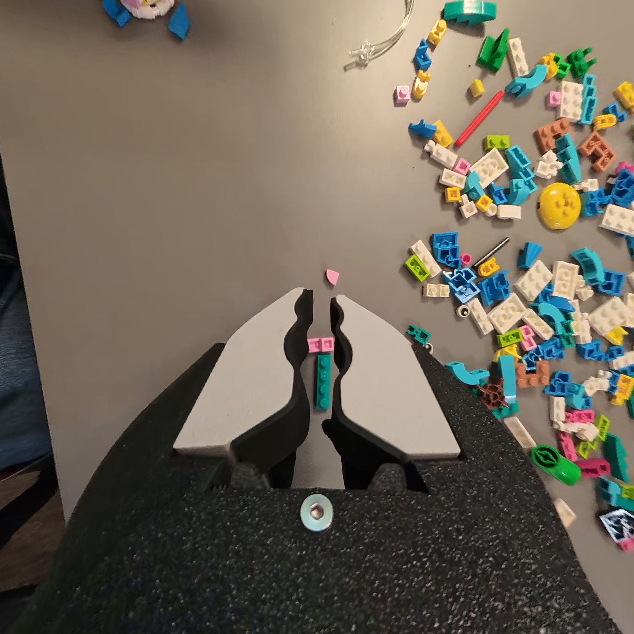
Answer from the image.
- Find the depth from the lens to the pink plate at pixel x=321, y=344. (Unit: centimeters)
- I'd estimate 16.7 centimeters.
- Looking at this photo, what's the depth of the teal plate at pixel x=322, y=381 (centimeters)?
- That's 16.8 centimeters.
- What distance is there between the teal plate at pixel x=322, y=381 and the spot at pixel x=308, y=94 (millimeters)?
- 172 millimeters
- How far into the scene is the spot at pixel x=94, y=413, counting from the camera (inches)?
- Maybe 6.0 inches.
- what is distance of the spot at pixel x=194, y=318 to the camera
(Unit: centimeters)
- Estimated at 16.1 centimeters.
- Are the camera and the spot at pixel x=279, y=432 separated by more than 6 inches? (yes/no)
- No.
